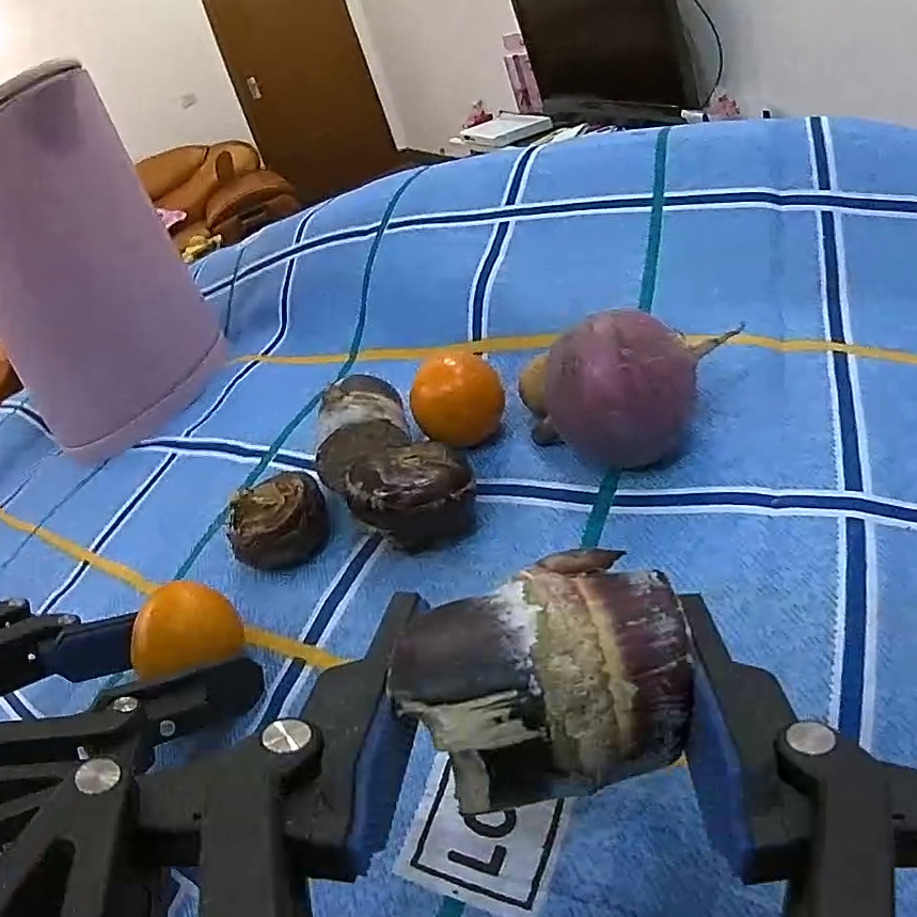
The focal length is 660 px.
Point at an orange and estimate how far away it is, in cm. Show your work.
Location: (455, 393)
Endpoints: (410, 400), (504, 400)
Size in the image = 504 − 410 = 94 px
True size ≈ 3.4 cm
Depth = focal length × true size / size in the image = 660 × 3.4 / 94 = 23.9 cm
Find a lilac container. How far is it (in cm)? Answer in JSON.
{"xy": [98, 316], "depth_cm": 30.4}
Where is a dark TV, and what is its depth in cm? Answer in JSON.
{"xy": [602, 31], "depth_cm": 159.5}
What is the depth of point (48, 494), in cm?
31.5
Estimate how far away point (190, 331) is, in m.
0.359
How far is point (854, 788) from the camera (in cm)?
6.5
